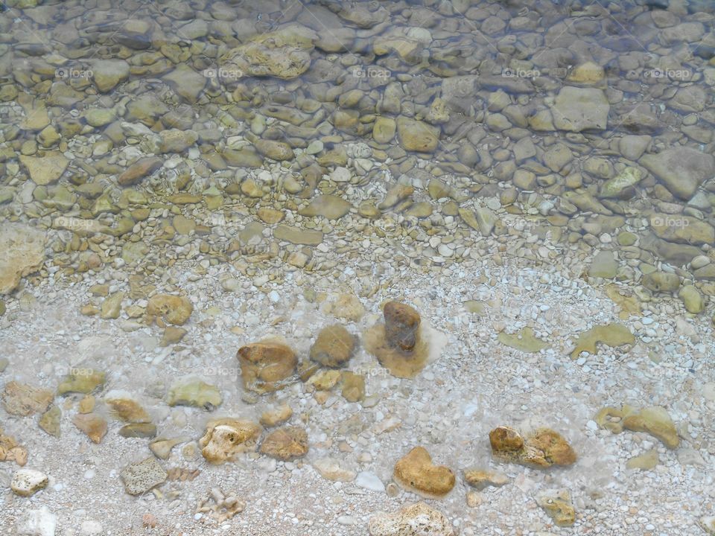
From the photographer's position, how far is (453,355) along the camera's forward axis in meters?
4.60

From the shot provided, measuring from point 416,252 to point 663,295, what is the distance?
1.78 meters

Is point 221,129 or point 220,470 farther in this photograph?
point 221,129

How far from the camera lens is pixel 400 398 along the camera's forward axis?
4426 mm

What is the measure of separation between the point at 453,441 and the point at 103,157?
352cm

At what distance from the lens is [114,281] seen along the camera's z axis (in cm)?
500

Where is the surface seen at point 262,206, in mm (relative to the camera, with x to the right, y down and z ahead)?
(-744, -481, 5336)

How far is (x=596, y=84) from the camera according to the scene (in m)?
5.64

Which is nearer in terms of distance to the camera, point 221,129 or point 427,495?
point 427,495

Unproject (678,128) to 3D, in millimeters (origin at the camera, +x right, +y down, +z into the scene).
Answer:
(2580, -1124, 5480)

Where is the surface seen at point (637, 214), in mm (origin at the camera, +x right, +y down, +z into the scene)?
(2142, -407, 5203)

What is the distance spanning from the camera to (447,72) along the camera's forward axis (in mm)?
5727

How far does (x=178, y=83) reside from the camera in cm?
571

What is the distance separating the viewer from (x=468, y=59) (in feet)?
18.9

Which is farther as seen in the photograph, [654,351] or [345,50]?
[345,50]

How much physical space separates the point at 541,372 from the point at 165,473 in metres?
2.46

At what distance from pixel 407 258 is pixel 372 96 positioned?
148cm

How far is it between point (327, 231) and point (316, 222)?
12cm

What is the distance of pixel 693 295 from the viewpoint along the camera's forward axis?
480cm

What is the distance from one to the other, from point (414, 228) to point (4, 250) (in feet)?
10.1

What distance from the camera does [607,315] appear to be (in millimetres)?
4770
